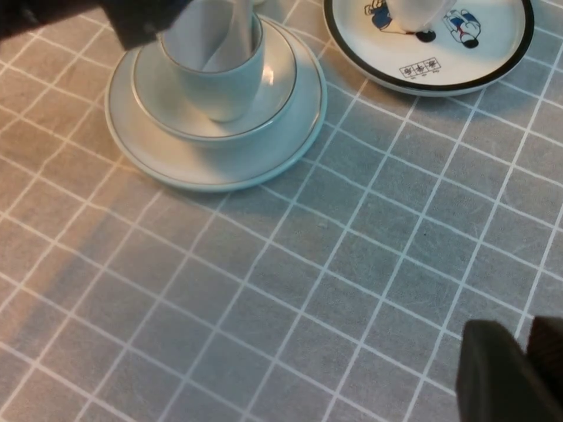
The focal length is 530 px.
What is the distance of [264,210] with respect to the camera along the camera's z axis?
42.1cm

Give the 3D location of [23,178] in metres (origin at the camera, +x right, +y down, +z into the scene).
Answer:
(-0.204, -0.026, 0.441)

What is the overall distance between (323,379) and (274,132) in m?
0.195

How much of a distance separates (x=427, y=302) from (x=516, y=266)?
0.076 metres

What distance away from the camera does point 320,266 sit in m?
0.400

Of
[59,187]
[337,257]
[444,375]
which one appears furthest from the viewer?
[59,187]

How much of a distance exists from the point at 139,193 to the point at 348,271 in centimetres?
17.6

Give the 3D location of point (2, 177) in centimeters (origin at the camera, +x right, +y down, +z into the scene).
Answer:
(-22.1, -2.6, 44.2)

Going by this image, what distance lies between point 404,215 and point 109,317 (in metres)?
0.233

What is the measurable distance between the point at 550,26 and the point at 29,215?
485 mm

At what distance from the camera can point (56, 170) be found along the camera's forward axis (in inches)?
17.45

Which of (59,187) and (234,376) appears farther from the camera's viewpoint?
(59,187)

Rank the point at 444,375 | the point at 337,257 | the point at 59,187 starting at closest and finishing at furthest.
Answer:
the point at 444,375 < the point at 337,257 < the point at 59,187

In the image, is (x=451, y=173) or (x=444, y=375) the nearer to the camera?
(x=444, y=375)

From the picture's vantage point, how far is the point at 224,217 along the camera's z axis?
42.0 centimetres

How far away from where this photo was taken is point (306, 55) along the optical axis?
46.8 cm

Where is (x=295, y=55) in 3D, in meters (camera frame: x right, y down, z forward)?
(0.012, -0.122, 0.423)

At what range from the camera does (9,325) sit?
391 mm

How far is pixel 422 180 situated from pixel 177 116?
20.0cm

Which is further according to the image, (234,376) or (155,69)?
(155,69)

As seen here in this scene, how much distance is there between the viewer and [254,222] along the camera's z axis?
41.7cm

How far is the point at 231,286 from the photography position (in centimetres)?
39.6

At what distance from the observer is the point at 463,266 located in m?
0.395
